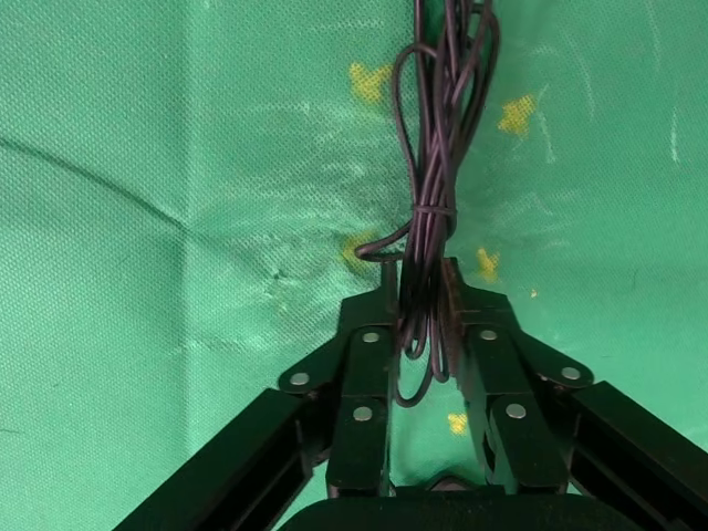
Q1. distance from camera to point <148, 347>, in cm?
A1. ~18.2 cm.

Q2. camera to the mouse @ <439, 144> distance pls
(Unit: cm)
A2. ~14.2 cm.

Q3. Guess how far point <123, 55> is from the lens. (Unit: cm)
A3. ~14.8 cm.

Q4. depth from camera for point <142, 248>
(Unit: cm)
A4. ~16.8 cm.

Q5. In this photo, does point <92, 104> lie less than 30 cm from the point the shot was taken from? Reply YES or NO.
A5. YES.

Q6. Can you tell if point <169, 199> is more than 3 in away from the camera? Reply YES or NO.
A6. YES.

